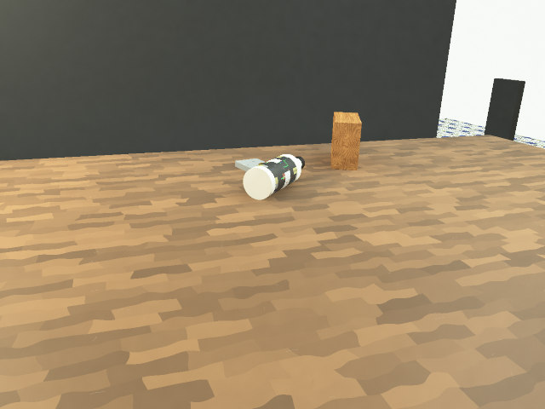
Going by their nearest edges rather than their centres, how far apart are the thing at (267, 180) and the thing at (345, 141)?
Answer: 0.103 m
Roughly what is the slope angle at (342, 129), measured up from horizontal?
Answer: 90°
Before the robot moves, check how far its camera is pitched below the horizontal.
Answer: 19°
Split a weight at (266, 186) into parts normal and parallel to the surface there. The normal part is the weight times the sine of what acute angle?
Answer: 0°
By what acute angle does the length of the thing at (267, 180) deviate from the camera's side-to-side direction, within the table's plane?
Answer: 63°
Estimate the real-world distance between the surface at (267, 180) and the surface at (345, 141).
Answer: 0.305 m
